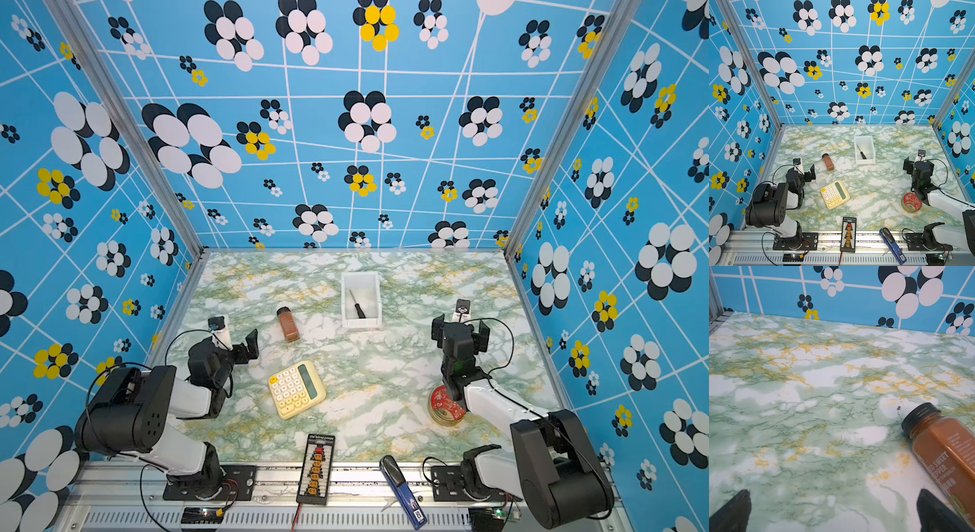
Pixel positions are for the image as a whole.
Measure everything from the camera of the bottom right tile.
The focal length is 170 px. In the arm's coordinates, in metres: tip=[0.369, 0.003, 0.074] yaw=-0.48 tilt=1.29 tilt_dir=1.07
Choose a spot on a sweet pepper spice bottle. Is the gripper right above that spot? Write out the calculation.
Sweet pepper spice bottle: pixel (968, 464)
Going straight down, the gripper lands at: (823, 529)
Error right in the picture: about 0.116 m
Error up in the picture: about 0.033 m
Picture right, in the arm's axes = (cos(yaw), sin(yaw)) = (cos(-0.48), sin(-0.48)) = (0.887, -0.462)
Picture up, in the arm's axes = (-sin(yaw), cos(yaw)) = (0.462, 0.887)
Move = error right * picture right + error up * picture up = 0.116 * (0.887, -0.462) + 0.033 * (0.462, 0.887) = (0.118, -0.024) m
Goal = tip + move = (0.369, 0.003) + (0.118, -0.024) = (0.487, -0.021) m
Distance to move = sqrt(0.118^2 + (-0.024)^2) = 0.120 m
Lined up (within 0.02 m)? 0.120 >= 0.02, so no
